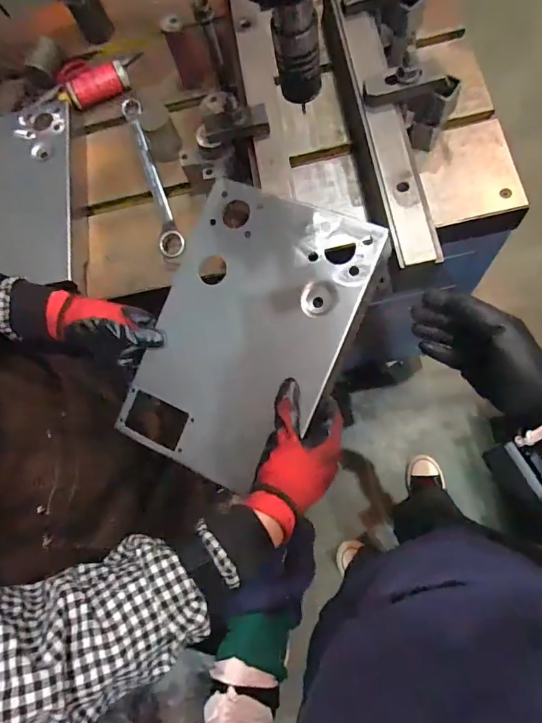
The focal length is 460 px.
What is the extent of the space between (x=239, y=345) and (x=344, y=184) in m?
0.304

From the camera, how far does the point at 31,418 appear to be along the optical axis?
0.507 meters

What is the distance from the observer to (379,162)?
54.7cm

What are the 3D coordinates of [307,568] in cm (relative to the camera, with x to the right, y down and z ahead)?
(3.8, 21.6, 47.2)

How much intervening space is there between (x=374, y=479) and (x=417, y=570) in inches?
37.33

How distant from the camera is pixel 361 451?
4.300 ft

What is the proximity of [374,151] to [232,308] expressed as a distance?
0.267 metres

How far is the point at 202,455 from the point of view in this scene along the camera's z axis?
0.480 meters

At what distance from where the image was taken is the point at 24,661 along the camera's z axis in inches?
11.35

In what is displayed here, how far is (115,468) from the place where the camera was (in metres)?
0.589

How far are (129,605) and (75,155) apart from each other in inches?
26.22

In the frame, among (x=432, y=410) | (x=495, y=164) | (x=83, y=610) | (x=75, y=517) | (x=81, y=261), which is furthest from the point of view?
(x=432, y=410)

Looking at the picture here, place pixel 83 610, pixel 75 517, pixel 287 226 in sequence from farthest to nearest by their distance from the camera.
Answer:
pixel 75 517
pixel 287 226
pixel 83 610

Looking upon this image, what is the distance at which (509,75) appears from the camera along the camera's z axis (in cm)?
163.8

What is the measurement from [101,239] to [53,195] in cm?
11.3

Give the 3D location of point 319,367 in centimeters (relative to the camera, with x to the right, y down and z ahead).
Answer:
(4.9, 0.6, 46.2)

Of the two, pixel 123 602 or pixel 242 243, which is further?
pixel 242 243

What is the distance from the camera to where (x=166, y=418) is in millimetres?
499

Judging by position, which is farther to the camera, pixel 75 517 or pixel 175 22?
pixel 175 22

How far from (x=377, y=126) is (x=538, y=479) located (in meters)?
0.437

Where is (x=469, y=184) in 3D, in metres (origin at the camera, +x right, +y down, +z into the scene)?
(0.268, -0.239, 0.613)

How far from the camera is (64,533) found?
0.514m

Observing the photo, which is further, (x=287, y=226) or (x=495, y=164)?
(x=495, y=164)
